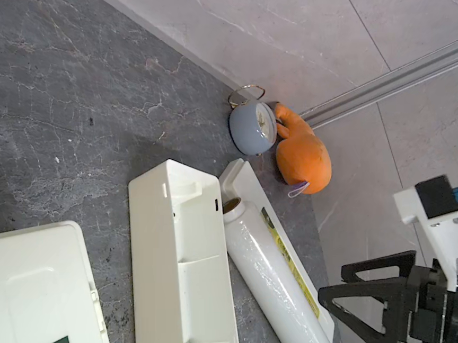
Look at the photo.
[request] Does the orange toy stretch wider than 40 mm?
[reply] yep
